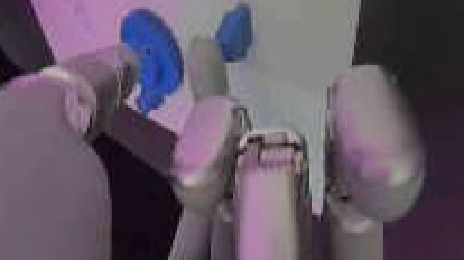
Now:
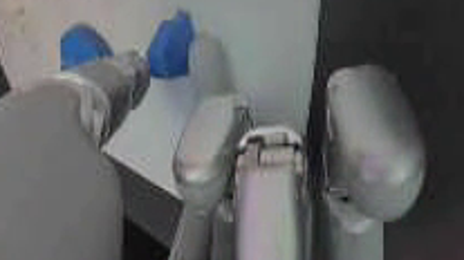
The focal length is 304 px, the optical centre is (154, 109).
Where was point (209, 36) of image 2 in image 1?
[264, 27]
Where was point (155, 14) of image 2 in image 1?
[219, 5]
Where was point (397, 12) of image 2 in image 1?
[421, 16]
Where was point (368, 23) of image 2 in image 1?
[398, 23]
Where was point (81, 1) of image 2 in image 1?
out of view
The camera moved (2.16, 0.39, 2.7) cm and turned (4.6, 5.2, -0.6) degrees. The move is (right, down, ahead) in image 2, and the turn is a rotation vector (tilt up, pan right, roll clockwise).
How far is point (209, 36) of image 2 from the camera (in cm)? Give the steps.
Match in image 1: (264, 27)
Lens distortion: too large to triangulate
Depth by eye ≈ 13.6 cm
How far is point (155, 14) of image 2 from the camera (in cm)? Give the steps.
Match in image 1: (219, 5)
Lens distortion: too large to triangulate
Depth by eye ≈ 15.0 cm
